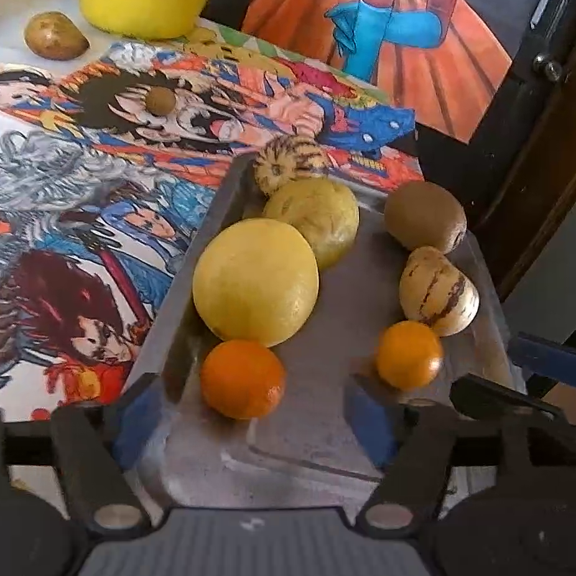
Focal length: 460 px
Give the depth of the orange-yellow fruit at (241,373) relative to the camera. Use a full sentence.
The orange-yellow fruit at (241,373) is at a depth of 0.172m.
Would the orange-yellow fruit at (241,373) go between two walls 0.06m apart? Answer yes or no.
Yes
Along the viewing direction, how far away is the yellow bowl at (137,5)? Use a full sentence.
Along the camera's viewing axis, the yellow bowl at (137,5) is 0.495m out.
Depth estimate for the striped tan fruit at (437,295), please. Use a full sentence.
The camera sees the striped tan fruit at (437,295) at a depth of 0.238m.
